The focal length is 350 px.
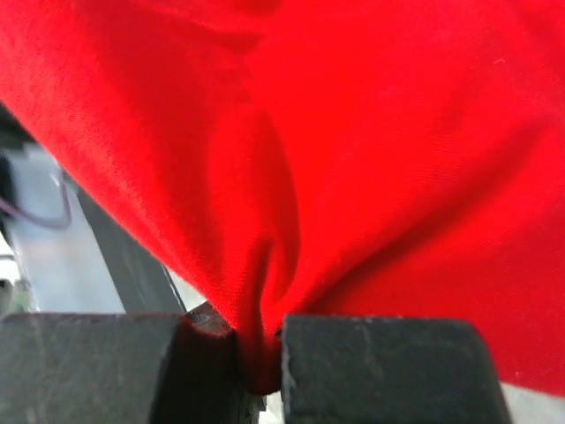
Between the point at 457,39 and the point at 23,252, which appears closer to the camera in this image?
the point at 457,39

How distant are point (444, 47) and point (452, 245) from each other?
0.098 metres

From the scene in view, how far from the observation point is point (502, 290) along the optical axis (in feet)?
0.531

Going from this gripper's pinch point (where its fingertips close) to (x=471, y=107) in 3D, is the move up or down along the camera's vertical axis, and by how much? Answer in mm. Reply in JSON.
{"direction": "up", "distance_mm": 66}

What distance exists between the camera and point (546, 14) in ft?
0.519

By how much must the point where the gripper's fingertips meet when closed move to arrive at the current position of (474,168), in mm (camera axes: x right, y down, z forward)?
(89, -37, 6)

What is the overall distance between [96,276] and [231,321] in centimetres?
51.9

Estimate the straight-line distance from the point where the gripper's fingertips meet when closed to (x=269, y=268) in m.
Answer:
0.038

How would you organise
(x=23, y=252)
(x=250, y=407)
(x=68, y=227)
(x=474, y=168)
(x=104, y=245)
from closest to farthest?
(x=250, y=407)
(x=474, y=168)
(x=104, y=245)
(x=68, y=227)
(x=23, y=252)

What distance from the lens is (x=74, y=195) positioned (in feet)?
1.770

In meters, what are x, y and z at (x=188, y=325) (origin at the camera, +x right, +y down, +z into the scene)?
(-0.011, 0.012, 0.037)

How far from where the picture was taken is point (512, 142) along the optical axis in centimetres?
15.8

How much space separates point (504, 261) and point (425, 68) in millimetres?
101

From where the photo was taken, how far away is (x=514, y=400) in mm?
181

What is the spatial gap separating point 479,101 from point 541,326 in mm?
108

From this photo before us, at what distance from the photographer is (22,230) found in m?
0.718

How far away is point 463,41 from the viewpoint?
0.167 meters

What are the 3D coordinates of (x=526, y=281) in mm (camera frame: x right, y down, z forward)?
(111, 33, 161)

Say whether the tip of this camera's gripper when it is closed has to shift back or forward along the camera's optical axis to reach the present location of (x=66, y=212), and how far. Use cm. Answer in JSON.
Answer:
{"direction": "forward", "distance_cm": 41.8}

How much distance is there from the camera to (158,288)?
1.300ft

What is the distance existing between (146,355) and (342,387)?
1.8 centimetres

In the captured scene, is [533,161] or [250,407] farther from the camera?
[533,161]

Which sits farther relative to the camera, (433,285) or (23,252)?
(23,252)

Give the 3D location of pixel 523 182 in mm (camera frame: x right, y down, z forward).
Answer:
(109, -13, 160)

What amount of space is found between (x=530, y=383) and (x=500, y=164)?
0.338ft

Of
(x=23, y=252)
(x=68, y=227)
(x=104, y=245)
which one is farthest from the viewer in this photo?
(x=23, y=252)

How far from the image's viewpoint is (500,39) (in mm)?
164
